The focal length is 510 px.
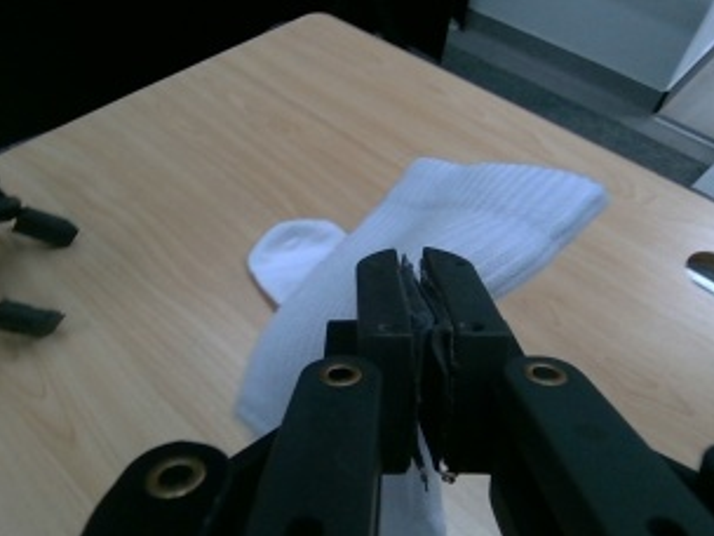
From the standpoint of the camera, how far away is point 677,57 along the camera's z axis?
1.436m

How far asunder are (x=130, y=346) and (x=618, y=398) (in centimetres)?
33.5

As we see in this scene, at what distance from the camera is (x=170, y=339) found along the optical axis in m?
0.360

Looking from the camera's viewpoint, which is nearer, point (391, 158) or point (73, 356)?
point (73, 356)

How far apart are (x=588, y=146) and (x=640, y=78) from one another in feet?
4.286

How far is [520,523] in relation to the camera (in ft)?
0.223

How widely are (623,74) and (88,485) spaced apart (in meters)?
1.754

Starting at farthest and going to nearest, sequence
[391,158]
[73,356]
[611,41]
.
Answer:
1. [611,41]
2. [391,158]
3. [73,356]

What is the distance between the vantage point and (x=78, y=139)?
0.492m

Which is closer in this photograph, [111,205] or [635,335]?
[635,335]

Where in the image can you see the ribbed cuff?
[501,210]

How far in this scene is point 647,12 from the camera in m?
1.414

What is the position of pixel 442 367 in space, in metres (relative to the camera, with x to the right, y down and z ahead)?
(0.013, 0.016, 0.080)

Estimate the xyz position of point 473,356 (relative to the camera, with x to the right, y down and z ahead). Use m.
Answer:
(0.017, 0.013, 0.076)

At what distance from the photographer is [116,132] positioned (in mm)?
497

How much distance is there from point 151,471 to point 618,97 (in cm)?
187.5

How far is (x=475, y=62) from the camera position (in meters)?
1.758

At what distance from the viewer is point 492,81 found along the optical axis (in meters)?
1.688
